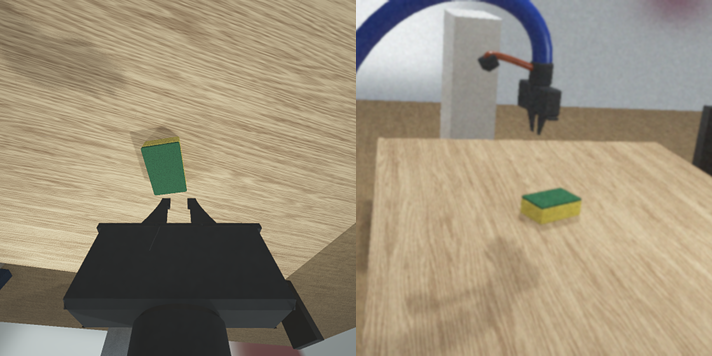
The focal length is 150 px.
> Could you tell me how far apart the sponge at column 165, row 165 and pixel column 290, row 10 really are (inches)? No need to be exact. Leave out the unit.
12
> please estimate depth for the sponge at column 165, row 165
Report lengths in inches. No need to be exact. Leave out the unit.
12
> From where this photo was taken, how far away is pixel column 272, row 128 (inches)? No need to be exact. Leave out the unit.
12
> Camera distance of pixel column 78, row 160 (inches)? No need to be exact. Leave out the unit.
13
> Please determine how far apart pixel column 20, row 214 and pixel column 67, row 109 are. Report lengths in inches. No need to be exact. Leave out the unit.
14
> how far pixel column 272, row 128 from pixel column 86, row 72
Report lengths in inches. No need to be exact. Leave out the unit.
14
